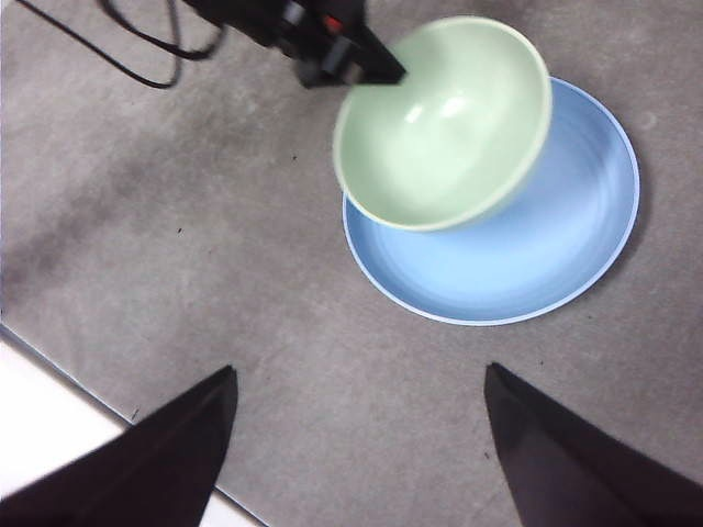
Judging from the image, how far is the bowl @ (x=444, y=122) from the plate @ (x=515, y=254), in centimeters? 10.5
Tell me which of the spot at (x=613, y=376) and the bowl @ (x=444, y=122) is more distant from the lens. bowl @ (x=444, y=122)
what is distance of the plate @ (x=515, y=254) to the camera
(in centimeters) 34.4
Find the depth of the spot at (x=377, y=145). (in centimeters) 35.0
Find the distance between the spot at (x=420, y=273) and the camera. (in centimeters) 35.9
Which object, the spot at (x=688, y=305) or the spot at (x=232, y=266), has more distance to the camera? spot at (x=232, y=266)
From where this photo was taken, how far away is the spot at (x=287, y=108), in centimeters? 46.4
